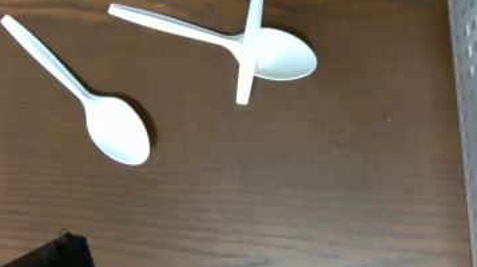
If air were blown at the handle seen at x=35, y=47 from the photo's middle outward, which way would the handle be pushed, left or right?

left

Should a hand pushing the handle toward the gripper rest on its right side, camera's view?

no

